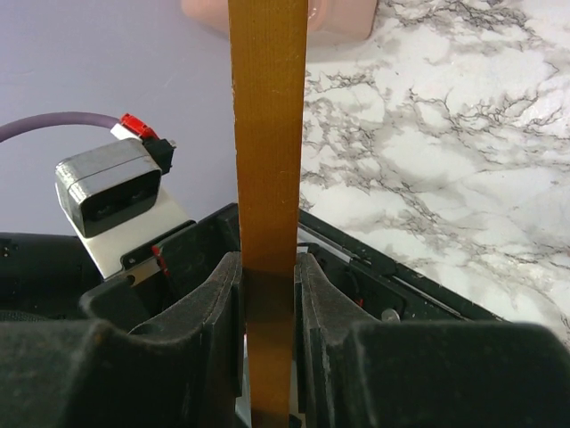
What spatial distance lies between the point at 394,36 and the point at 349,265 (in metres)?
0.33

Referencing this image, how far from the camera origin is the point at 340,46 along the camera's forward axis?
0.54 m

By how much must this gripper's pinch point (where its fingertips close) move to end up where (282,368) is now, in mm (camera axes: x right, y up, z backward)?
(4, -46, -1)

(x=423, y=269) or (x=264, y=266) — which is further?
(x=423, y=269)

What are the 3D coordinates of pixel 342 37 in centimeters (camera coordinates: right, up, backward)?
(7.6, 24.7, -48.1)

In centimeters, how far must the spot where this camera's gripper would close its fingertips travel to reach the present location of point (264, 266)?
2.7

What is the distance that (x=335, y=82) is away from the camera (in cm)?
55.3

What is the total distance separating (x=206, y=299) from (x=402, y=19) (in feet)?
1.60

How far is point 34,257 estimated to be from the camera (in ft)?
0.70

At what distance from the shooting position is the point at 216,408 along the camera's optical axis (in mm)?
80

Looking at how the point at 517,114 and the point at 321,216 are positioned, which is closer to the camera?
the point at 517,114

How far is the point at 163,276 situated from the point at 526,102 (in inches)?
14.78

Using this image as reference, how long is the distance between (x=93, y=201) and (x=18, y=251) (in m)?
0.09

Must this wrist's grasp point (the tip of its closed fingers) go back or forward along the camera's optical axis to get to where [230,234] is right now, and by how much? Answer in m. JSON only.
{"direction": "forward", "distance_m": 0.058}

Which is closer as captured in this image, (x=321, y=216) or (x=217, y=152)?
(x=321, y=216)

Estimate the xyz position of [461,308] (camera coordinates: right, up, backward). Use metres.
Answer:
(0.206, -0.110, -0.409)

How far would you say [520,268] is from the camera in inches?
14.05

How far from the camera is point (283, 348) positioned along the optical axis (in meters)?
0.14

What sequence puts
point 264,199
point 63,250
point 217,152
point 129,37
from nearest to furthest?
point 264,199 < point 63,250 < point 129,37 < point 217,152

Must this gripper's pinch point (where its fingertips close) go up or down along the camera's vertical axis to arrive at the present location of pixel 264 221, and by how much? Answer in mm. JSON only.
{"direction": "up", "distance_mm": 18}

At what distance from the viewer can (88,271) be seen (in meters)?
0.23

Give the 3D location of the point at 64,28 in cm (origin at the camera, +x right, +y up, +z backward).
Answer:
(-29.9, 25.1, -46.3)

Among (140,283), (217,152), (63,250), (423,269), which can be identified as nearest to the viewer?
(140,283)

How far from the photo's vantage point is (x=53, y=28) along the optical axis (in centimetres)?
45.7

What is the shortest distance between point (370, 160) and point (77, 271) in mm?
396

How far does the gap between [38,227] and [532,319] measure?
2.140 feet

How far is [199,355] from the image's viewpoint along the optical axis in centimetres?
6.5
